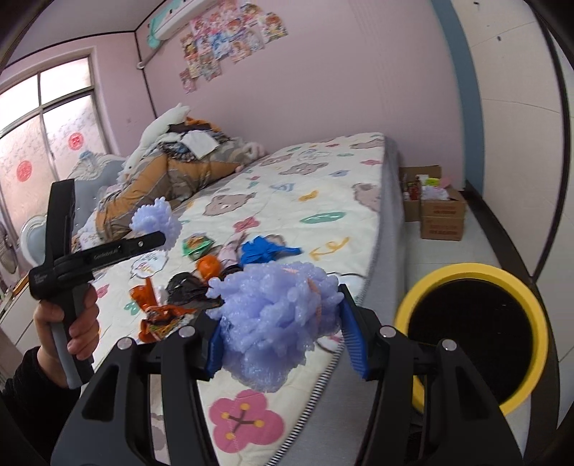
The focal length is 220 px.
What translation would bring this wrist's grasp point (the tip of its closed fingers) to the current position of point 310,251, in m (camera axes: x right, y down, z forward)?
(0.040, -0.002, 0.287)

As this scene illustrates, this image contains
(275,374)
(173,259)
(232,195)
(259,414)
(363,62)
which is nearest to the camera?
(275,374)

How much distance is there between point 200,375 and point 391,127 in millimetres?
1743

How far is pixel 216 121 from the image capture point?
186.7 cm

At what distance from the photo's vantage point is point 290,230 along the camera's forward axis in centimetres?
50.5

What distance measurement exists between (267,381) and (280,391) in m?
0.16

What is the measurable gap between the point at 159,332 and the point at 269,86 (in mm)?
1844

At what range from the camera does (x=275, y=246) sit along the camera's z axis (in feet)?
1.41

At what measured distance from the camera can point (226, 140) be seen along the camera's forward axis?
60.11 inches

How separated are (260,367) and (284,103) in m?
1.85

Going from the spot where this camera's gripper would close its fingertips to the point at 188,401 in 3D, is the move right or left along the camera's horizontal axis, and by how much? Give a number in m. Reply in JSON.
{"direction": "left", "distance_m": 0.029}

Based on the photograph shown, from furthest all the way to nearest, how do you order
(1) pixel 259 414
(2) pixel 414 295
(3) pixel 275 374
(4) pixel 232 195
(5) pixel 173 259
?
1. (4) pixel 232 195
2. (5) pixel 173 259
3. (2) pixel 414 295
4. (1) pixel 259 414
5. (3) pixel 275 374

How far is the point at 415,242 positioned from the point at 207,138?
1.54 meters

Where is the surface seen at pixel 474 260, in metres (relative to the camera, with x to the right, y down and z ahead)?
(1.022, 0.150, 0.888)

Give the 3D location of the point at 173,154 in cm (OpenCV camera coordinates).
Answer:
(-77.6, -53.0, 127.9)

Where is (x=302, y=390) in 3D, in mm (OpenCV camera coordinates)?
(15, 174, 199)

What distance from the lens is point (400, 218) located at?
582mm

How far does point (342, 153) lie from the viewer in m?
1.08

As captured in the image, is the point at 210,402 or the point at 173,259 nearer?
the point at 210,402

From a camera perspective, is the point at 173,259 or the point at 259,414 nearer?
the point at 259,414

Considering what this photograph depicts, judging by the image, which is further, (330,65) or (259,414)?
(330,65)

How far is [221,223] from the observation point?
2.284 feet

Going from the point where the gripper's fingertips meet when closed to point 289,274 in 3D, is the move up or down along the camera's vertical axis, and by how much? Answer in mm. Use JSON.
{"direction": "up", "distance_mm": 18}

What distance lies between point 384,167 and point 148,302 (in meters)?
0.88

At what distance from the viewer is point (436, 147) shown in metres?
1.30

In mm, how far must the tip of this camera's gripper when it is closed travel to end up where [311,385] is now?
157

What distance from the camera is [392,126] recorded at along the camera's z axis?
1.36 meters
